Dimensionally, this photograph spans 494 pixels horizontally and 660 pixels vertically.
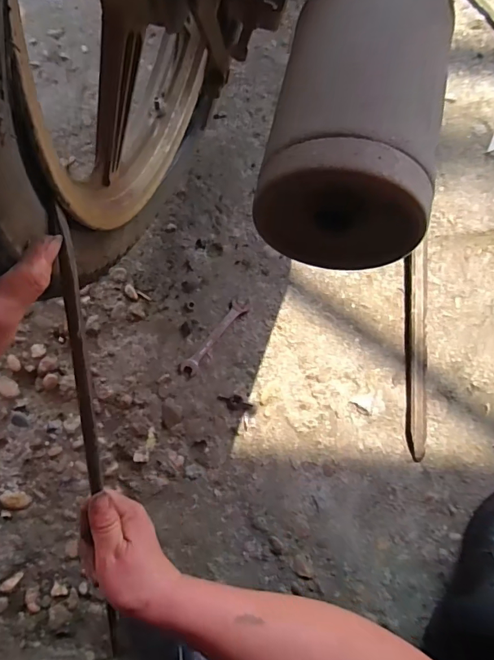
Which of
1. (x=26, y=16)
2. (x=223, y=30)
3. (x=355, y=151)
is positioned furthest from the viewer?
(x=26, y=16)

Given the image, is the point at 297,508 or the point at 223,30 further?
the point at 297,508

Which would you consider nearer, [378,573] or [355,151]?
[355,151]

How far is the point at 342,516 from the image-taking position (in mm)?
622

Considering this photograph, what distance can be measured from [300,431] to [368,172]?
483 mm

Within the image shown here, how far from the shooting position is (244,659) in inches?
13.37

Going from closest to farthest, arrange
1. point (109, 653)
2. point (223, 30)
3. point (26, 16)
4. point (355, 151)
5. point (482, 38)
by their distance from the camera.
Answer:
1. point (355, 151)
2. point (223, 30)
3. point (109, 653)
4. point (26, 16)
5. point (482, 38)

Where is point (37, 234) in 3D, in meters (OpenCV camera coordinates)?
(-0.125, -0.056, 0.251)

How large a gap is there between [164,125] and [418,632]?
2.441ft

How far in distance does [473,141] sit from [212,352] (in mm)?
512

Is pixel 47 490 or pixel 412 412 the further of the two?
pixel 412 412

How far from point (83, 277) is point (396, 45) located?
11.05 inches

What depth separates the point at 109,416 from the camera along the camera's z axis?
0.60 metres

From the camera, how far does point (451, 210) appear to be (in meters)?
0.68

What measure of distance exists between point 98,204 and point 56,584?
1.680 feet

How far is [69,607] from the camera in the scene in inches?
22.21

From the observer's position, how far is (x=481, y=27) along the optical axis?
28.38 inches

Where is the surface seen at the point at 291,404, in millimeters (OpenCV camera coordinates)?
(62, 108, 631)

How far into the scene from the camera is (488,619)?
499 mm

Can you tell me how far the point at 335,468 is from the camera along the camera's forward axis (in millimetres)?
627

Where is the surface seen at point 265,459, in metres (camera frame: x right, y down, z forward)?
(0.024, 0.184, 0.619)

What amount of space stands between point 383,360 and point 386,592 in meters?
0.32

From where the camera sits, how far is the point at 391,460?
63.6 centimetres
